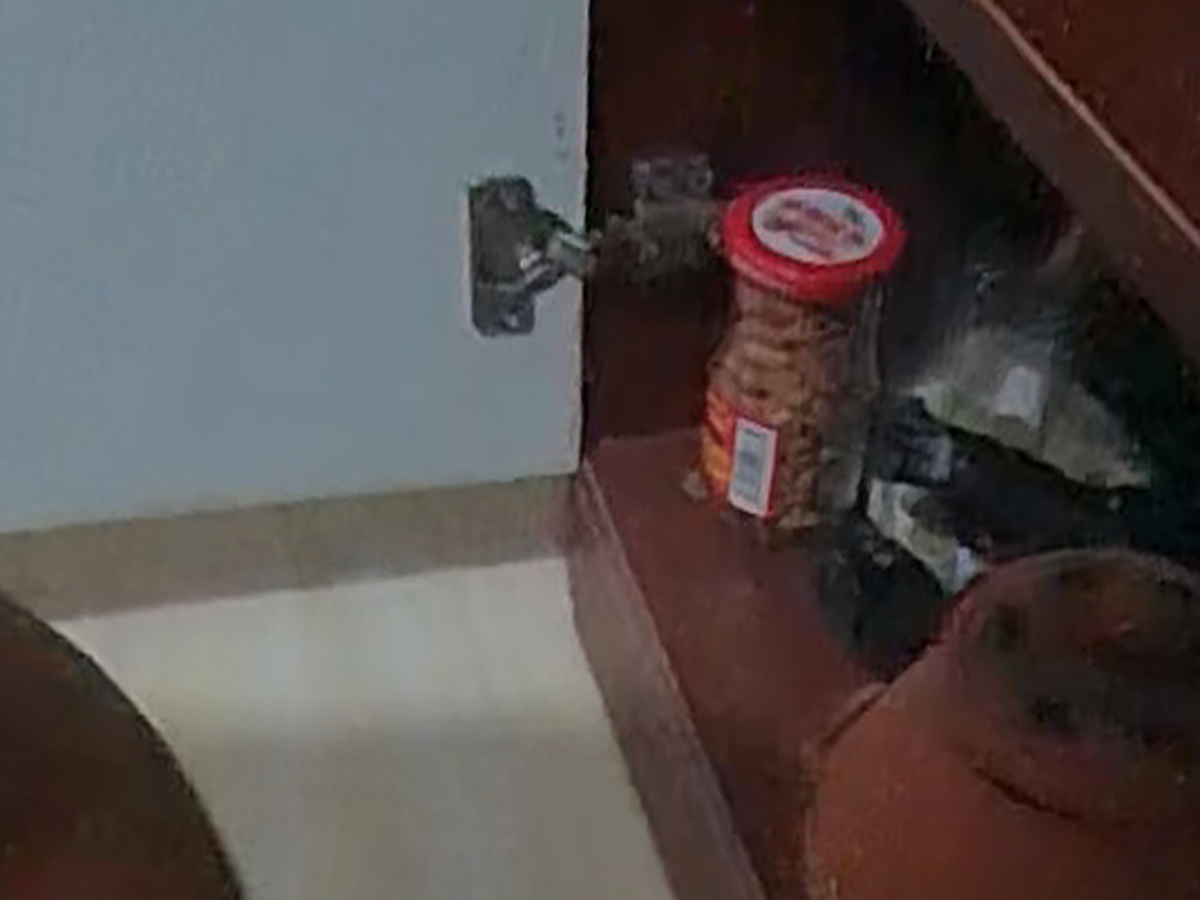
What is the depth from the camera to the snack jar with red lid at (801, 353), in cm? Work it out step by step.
Edges: (814, 175), (787, 530)
Real size parallel to the image plane ≈ 12.4 cm
Apparent size = sqrt((814 - 787)^2 + (530 - 175)^2) = 356 px
Focal length ≈ 1740 px
Distance = focal length * real size / apparent size = 1740 * 12.4 / 356 = 60.6 cm
